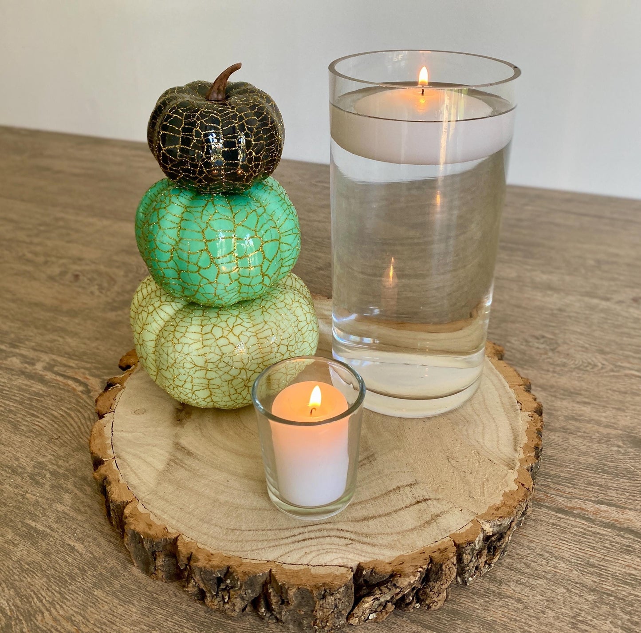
Query: Estimate the distance from the camera to the glass votive holder. (Unit: cm)
Result: 49.9cm, roughly.
Query: Find the depth of the glass cylinder vase at (416, 220). (Unit: cm)
Result: Estimated at 55.7cm.
Query: Estimate the distance from the camera to the dark green pumpkin at (216, 135). (Unit: cm)
Result: 51.9cm or so.
Query: Depth estimate for the mint green pumpkin at (220, 340), please. (Unit: cm)
Result: It's 56.0cm away.
